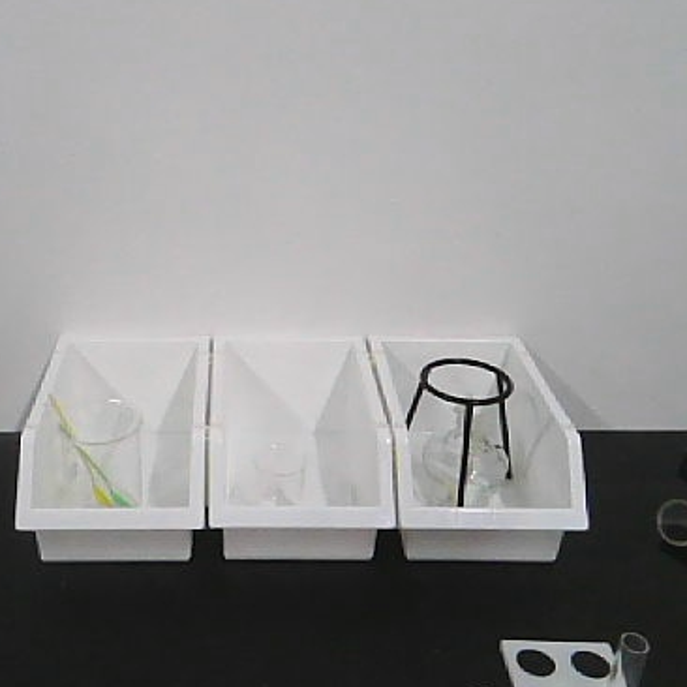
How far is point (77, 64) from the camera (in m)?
0.833
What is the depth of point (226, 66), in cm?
83.6
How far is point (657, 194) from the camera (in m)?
0.892
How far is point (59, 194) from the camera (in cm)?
87.6
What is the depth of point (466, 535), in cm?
77.7
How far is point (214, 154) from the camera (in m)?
0.871
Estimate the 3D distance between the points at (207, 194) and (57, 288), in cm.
17.8
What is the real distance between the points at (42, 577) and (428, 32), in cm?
58.4
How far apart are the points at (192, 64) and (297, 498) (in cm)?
41.1
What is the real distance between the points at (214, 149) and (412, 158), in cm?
18.6
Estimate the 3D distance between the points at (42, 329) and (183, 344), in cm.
14.3
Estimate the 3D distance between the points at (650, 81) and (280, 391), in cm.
45.6
